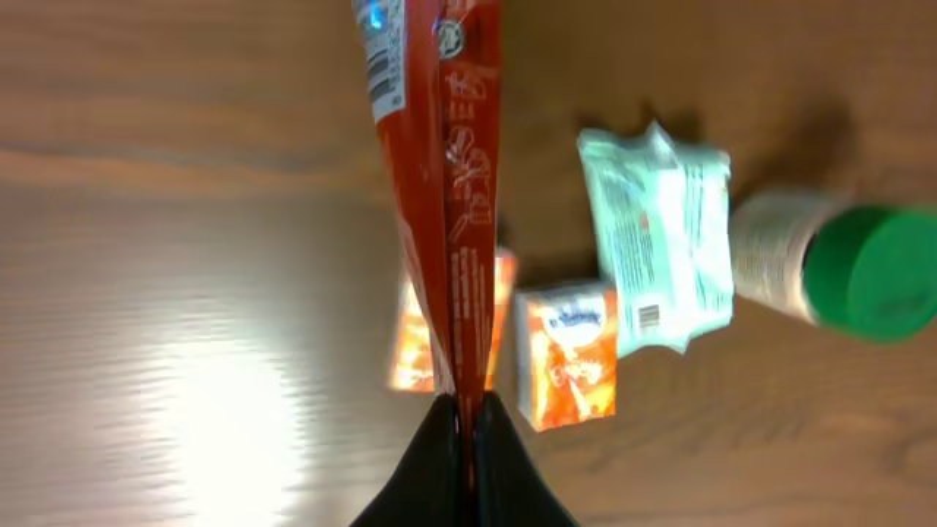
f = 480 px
Hit the package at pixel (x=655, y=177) from its left side, as seen in the image: would it move toward the picture's middle?

no

To stop the package from being pushed sideways into the green cap at pixel (x=870, y=265), which side of the package should a stopper go on, right or left, as the camera sees it?

right

Keeping the green cap at pixel (x=870, y=265) visible while masking the smaller packet at pixel (x=412, y=363), from which side of the image should a card slide in: left or right?

left

